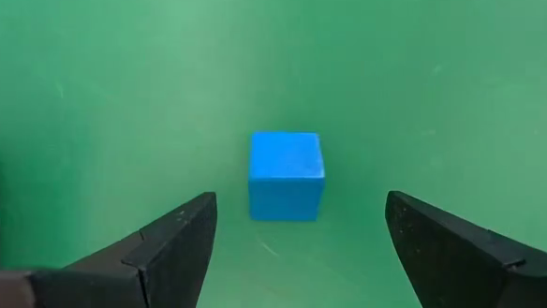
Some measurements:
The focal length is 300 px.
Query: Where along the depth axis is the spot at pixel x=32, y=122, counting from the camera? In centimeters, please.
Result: 13.7
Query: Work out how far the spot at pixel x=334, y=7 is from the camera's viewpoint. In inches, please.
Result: 5.9
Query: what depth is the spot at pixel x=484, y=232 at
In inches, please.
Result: 2.8
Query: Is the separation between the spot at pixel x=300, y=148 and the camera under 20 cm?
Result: yes
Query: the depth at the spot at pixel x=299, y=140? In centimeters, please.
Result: 13.1
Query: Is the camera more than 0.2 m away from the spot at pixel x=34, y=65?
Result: no
